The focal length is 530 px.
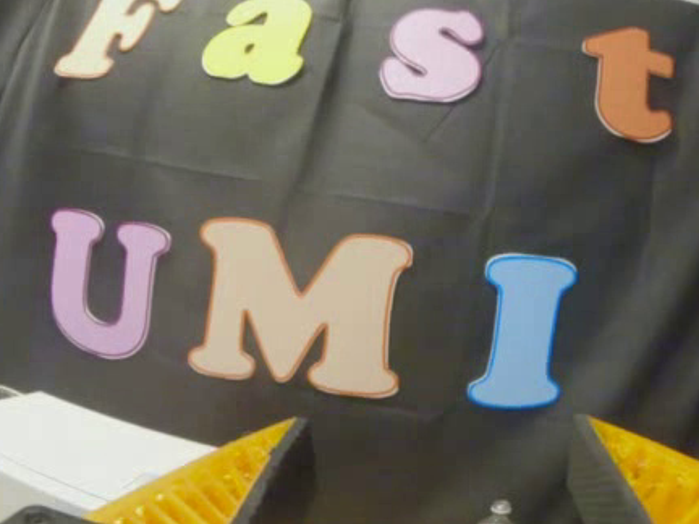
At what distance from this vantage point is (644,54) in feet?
3.15

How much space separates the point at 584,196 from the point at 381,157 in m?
0.42

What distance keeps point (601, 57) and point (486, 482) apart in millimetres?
1072

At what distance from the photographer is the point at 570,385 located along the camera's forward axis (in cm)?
94.3

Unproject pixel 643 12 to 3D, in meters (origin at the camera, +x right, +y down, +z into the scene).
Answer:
(0.705, -0.694, 0.981)

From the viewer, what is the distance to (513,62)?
1009mm

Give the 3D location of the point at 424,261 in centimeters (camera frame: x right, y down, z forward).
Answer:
(14.2, -0.1, 97.3)

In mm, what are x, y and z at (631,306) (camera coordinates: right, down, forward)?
(564, 116, 935)

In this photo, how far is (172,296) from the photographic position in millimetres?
1010

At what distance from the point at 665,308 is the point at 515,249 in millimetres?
347

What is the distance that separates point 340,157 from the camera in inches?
39.91

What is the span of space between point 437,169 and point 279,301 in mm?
424

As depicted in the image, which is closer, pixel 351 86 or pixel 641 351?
pixel 641 351

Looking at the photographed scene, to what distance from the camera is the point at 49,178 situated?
107.8 cm

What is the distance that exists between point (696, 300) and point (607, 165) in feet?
1.26

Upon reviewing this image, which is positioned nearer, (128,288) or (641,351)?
(641,351)

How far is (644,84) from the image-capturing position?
3.127ft

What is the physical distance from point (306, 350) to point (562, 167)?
25.57 inches

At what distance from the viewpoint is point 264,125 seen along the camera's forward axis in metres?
1.04

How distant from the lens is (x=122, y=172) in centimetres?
105.9
